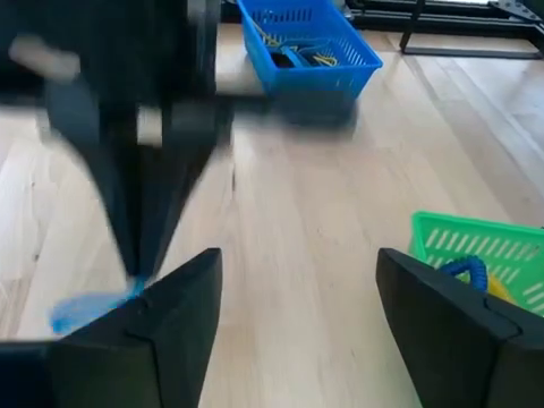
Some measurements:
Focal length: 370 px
What is the depth gap between the gripper fingertips and the green basket @ (536,258), along the approach direction only? I need it in centimetres. No need to be exact. Leave out the unit.
12

Could you estimate how far the blue basket @ (291,20) is from the fingertips of the gripper? I need it in centimetres. No need to be exact. Leave out the unit.
42

I need to center on the green basket @ (536,258). Shift left or right?
right

